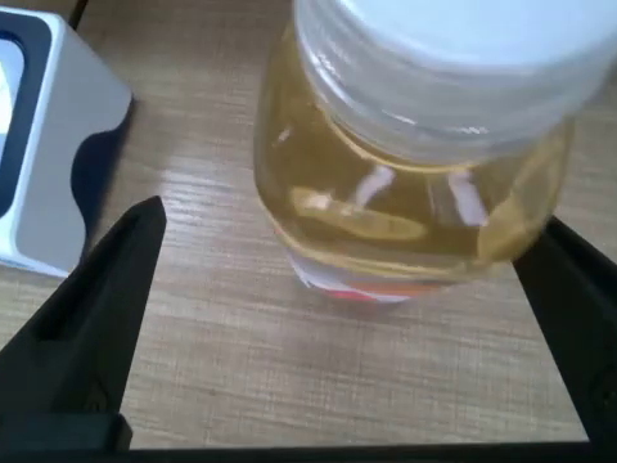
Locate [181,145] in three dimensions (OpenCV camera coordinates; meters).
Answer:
(-0.072, -0.049, 0.237)

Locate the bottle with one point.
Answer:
(423, 167)

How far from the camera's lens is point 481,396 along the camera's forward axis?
0.674ft

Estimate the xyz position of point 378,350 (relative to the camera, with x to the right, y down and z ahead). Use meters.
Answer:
(0.034, 0.059, 0.210)

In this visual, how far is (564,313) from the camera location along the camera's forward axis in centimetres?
9.2

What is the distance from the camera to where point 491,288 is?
0.711 ft

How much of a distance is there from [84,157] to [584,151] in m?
0.267

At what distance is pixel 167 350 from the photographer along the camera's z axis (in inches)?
8.27

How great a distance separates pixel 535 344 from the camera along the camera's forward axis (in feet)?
0.691

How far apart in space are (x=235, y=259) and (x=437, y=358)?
11.3 centimetres

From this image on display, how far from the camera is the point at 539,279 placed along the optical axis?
0.334 ft

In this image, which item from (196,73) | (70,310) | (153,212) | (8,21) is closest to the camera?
(70,310)

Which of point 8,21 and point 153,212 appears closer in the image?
point 153,212

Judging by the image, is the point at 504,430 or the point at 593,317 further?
the point at 504,430

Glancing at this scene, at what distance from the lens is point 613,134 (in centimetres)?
23.7

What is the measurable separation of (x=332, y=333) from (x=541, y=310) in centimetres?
12.3

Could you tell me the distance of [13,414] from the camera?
2.32 inches

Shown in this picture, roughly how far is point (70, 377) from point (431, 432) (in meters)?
0.181
